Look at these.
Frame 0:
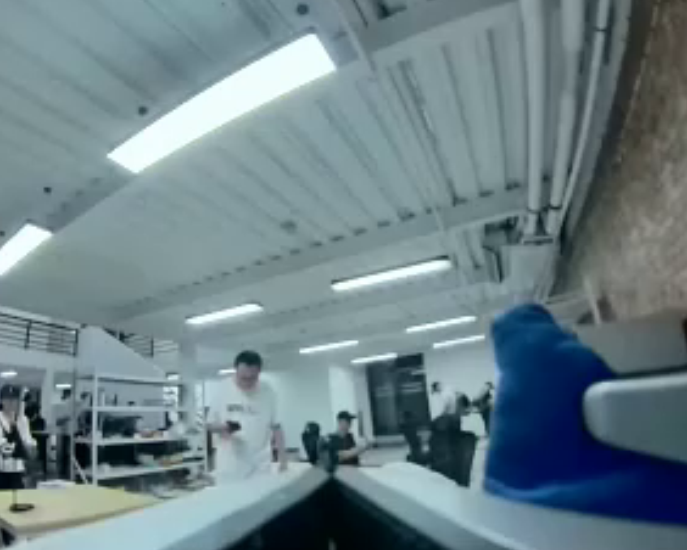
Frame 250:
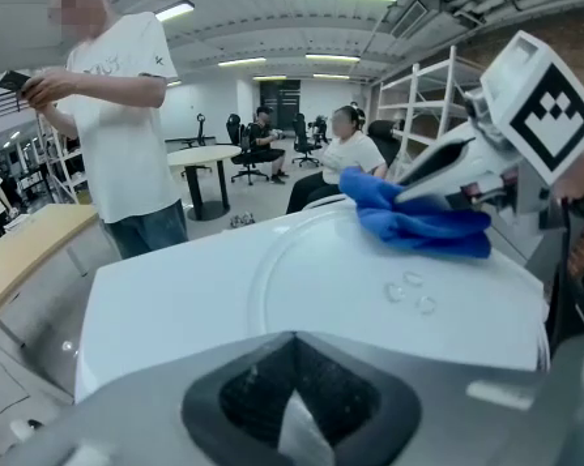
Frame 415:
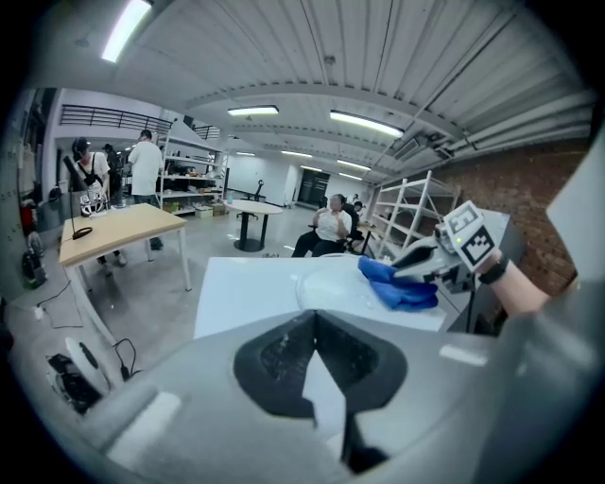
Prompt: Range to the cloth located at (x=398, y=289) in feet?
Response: Roughly 0.7 ft

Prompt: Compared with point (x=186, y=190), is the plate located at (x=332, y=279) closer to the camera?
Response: Yep

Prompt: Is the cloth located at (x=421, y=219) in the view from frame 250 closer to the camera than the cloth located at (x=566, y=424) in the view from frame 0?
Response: Nope

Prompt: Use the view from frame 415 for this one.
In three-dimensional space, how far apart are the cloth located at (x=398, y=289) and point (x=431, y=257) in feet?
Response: Roughly 0.3 ft

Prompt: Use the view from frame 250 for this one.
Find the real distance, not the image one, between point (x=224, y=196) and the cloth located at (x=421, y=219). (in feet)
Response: Roughly 7.8 ft

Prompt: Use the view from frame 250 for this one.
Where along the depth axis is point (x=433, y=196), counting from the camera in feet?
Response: Roughly 0.6 ft

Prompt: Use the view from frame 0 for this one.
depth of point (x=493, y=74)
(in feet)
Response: Roughly 5.9 ft

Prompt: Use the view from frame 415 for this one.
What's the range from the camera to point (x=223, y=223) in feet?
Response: Roughly 10.4 ft

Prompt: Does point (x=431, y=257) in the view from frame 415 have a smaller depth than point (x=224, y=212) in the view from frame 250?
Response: Yep

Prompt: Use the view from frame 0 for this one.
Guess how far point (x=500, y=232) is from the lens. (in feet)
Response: Roughly 11.3 ft

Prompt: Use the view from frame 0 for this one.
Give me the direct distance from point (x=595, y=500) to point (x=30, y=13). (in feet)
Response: Roughly 6.7 ft

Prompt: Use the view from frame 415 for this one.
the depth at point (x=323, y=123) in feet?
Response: Roughly 9.1 ft

